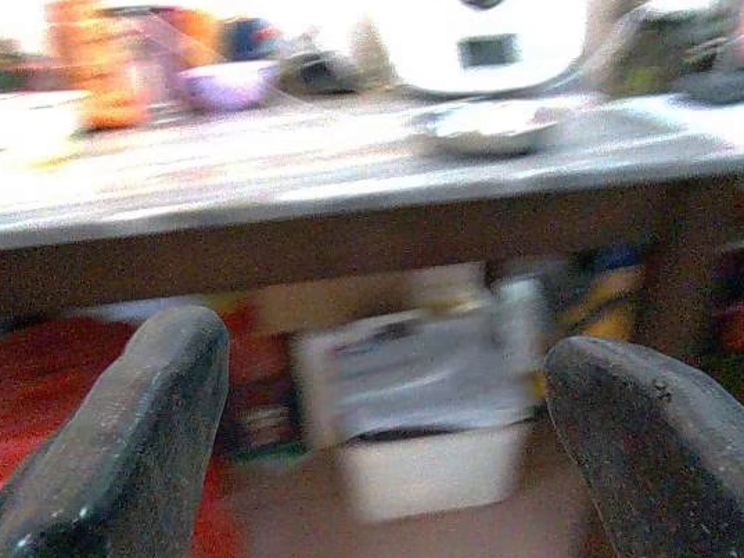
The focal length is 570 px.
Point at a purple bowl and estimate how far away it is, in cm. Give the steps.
Position in the image: (226, 87)
Edge pixels: (181, 90), (272, 83)
Span in pixels = √((272 - 181)² + (90 - 83)²) = 91 px
Real span ≈ 15.1 cm
Depth = focal length × real span / span in pixels = 570 × 15.1 / 91 = 94.6 cm
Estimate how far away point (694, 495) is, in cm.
6.7
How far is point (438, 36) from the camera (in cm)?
86.4
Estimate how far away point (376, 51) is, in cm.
105.7
